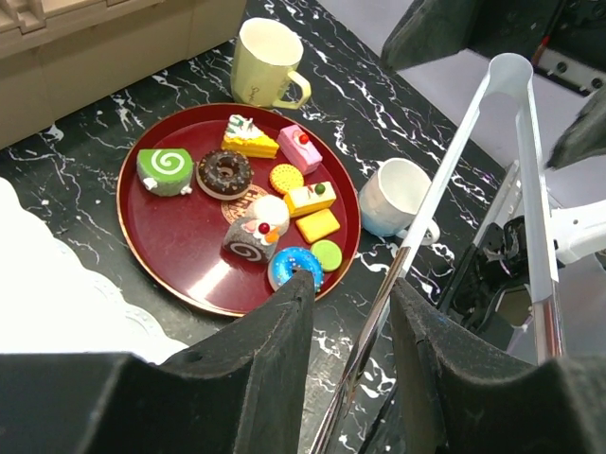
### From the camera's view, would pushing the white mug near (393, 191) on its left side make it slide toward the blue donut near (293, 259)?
No

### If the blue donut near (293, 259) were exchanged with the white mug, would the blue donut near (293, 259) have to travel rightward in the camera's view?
Yes

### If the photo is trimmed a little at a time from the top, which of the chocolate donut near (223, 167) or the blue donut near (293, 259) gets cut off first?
The chocolate donut

